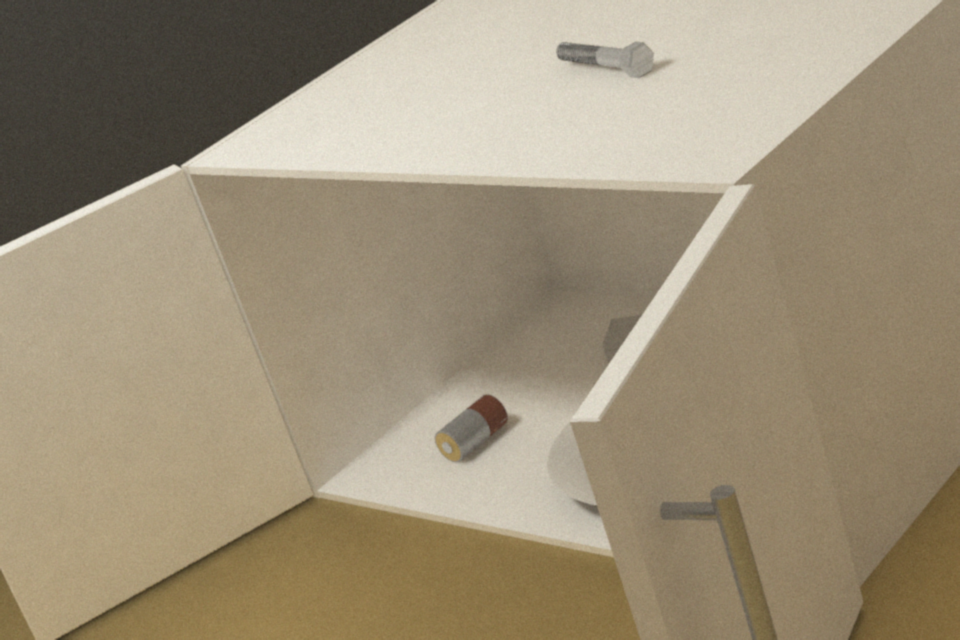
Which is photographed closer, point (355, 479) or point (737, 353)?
point (737, 353)

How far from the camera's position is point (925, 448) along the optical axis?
3.631ft

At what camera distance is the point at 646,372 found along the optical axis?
815 millimetres

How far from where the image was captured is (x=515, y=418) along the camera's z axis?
1.347 m

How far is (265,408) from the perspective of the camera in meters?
1.306

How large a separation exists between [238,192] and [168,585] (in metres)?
0.276

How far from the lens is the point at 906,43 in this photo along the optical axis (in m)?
1.056

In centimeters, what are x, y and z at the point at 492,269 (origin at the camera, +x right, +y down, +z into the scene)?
(1.0, -3.9, 146.1)

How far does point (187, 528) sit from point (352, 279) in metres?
0.212

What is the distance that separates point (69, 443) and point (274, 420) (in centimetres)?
14.6

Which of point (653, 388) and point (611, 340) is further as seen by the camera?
point (611, 340)

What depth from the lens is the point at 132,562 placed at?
1.287m

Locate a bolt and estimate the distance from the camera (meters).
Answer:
(624, 59), 1.117 meters

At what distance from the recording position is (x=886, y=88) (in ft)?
3.424

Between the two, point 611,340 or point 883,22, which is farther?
point 611,340

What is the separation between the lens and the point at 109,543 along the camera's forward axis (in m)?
1.275

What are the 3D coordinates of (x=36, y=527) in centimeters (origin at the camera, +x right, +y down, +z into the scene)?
(-29.4, 13.8, 124.6)

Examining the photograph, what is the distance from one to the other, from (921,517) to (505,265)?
18.39 inches
